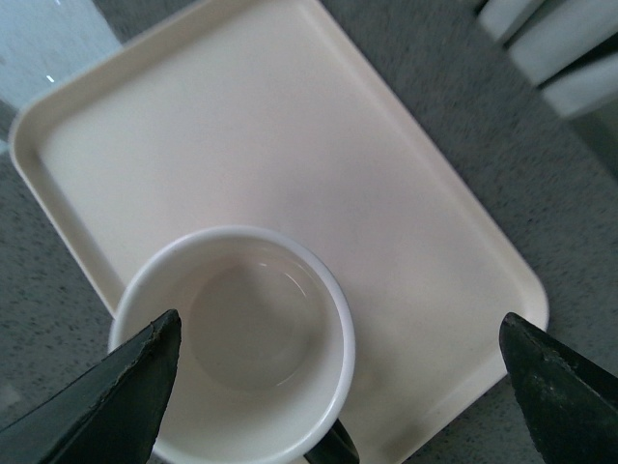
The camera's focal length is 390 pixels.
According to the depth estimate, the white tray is 10.1in from the camera.
